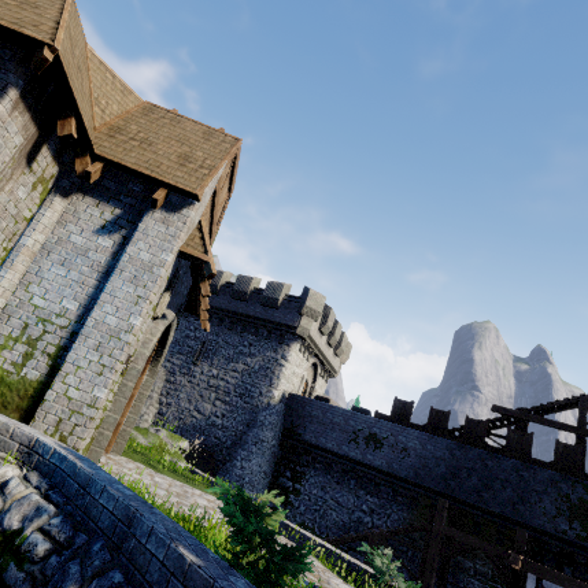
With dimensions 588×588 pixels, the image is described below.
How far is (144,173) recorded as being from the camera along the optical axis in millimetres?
9121

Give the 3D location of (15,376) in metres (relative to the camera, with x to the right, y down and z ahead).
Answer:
(-5.35, 1.56, 8.09)

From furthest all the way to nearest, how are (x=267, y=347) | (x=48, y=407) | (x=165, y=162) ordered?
(x=267, y=347) > (x=165, y=162) > (x=48, y=407)

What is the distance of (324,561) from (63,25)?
43.2 feet

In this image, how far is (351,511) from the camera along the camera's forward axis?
25.8 metres

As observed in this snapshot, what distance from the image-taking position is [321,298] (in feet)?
99.0

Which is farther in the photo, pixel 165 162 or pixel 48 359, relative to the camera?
pixel 165 162

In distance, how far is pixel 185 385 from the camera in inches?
1206

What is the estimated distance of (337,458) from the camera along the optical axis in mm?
27009

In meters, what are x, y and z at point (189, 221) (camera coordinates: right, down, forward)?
(-2.35, -1.64, 9.48)

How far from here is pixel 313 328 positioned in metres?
30.7

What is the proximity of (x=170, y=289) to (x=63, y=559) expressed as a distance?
6295mm

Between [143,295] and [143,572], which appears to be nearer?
[143,572]

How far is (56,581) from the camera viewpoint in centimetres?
437

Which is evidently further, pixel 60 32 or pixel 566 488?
pixel 566 488

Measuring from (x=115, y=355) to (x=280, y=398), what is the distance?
21.3m

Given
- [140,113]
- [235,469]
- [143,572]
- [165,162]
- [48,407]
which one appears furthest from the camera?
[235,469]

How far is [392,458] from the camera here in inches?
1009

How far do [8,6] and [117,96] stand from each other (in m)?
4.08

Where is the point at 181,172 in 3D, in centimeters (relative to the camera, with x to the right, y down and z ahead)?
(-264, -286, 980)

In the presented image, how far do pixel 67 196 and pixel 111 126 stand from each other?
2331mm

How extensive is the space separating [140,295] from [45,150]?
347 cm

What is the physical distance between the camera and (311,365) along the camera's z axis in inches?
1357
